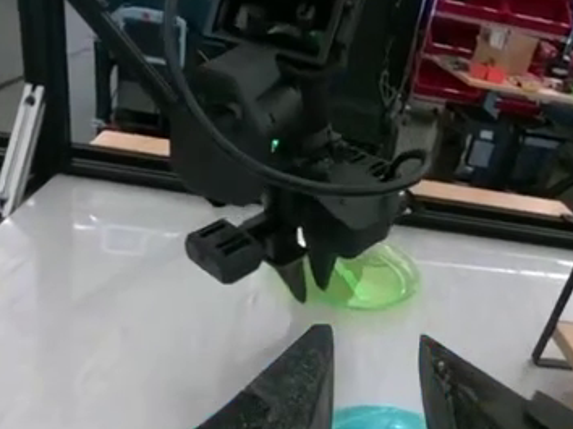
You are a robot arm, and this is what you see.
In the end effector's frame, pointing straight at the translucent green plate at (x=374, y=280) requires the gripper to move down.
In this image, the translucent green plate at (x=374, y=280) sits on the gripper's right.
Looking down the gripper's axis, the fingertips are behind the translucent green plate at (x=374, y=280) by 39 centimetres.
